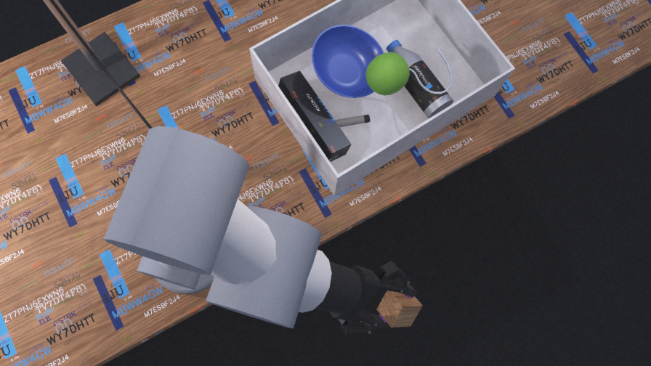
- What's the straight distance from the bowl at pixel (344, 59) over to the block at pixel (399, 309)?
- 54.1 centimetres
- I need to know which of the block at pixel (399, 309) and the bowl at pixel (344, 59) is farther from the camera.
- The bowl
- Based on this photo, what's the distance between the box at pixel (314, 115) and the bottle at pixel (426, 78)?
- 23.3 centimetres
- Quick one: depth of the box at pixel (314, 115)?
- 109.1 centimetres
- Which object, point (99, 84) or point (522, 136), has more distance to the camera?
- Point (522, 136)
